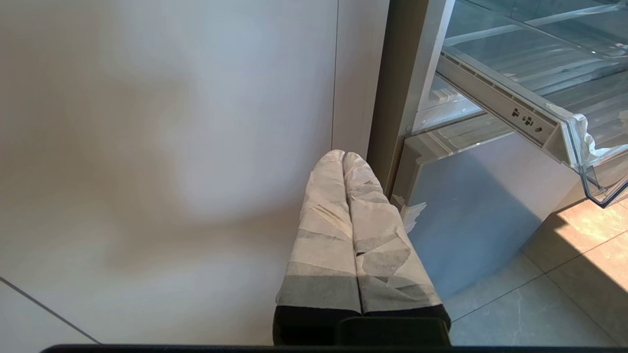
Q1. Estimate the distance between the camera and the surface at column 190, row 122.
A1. 0.357 m

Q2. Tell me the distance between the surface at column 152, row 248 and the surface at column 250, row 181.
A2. 0.169 m

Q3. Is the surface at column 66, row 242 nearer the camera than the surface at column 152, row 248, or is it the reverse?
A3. The surface at column 66, row 242

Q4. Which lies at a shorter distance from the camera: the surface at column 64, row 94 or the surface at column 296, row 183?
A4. The surface at column 64, row 94

